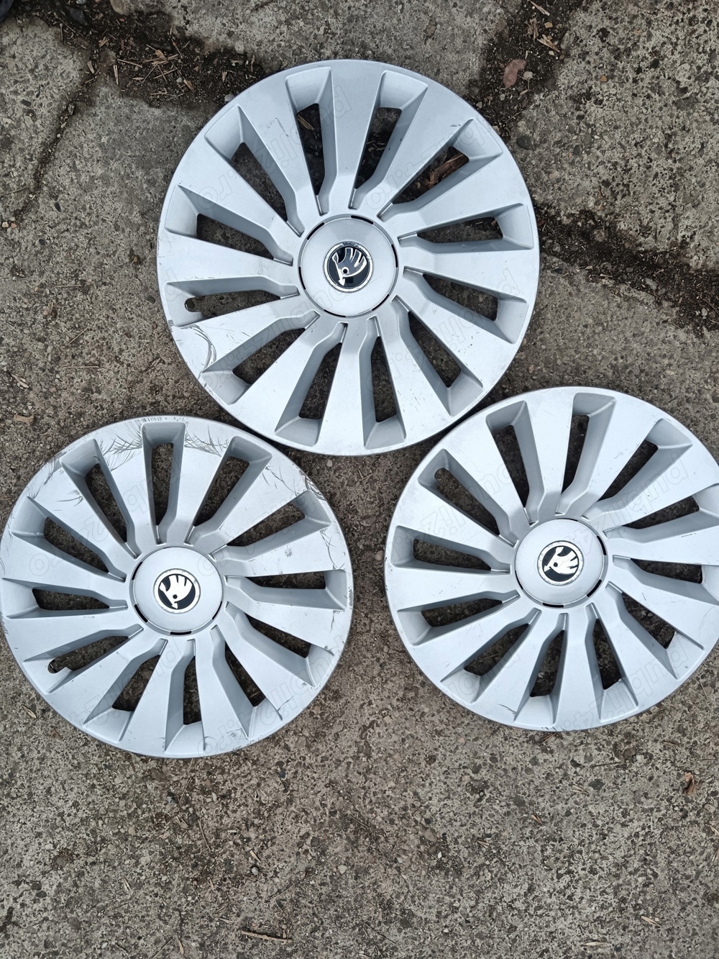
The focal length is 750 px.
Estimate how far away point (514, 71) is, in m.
0.821
